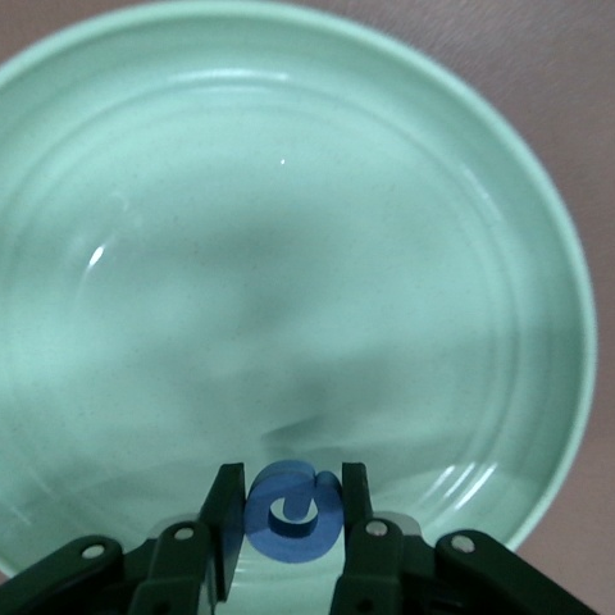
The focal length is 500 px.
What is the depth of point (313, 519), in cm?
15.1
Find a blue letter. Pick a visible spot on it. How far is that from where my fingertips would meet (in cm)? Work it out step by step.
Where the fingertips would meet: at (291, 490), depth: about 16.4 cm
Blue letter: at (290, 513), depth: about 14.6 cm
Forward = object depth - fingertip depth = 14.6 - 16.4 = -1.8 cm
Right of the fingertips: about 0.1 cm
Down from the fingertips: about 0.1 cm
Total distance = sqrt(forward^2 + right^2 + down^2) = sqrt((-1.8)^2 + 0.1^2 + 0.1^2) = 1.8 cm
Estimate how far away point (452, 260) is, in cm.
14.3
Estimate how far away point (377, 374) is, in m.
0.157
